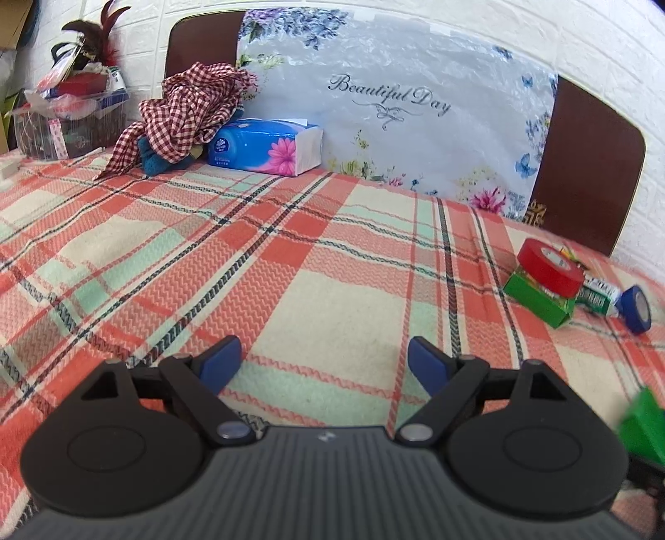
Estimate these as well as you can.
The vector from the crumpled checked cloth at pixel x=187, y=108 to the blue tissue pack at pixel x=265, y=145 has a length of 112 millimetres.
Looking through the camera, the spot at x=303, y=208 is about 295 millimetres away.
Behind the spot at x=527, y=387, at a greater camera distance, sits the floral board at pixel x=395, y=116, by 322 millimetres.
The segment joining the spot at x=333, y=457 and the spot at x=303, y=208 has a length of 263 millimetres.
